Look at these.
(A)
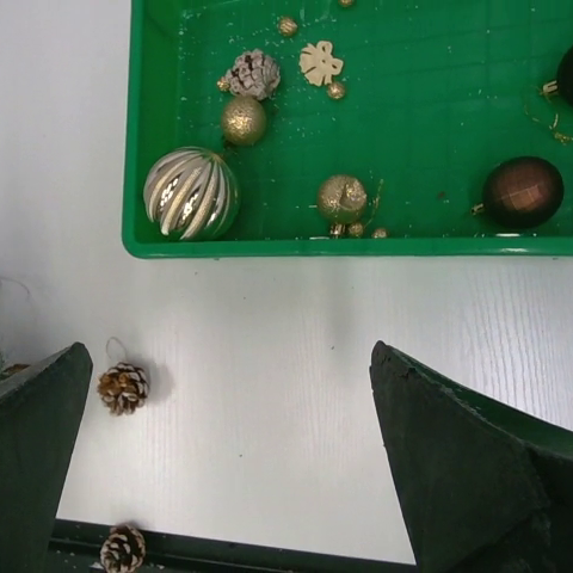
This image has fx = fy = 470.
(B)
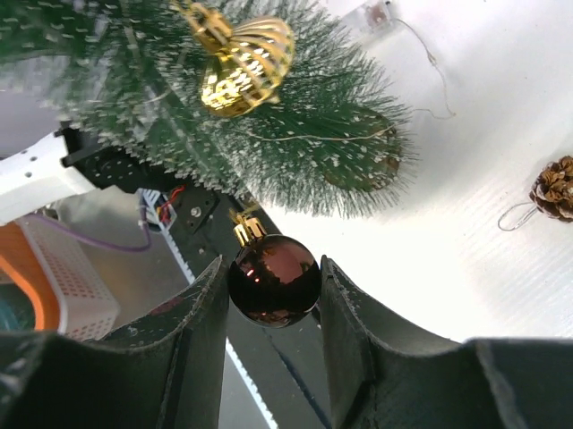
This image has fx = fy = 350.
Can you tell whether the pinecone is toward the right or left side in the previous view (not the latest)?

Left

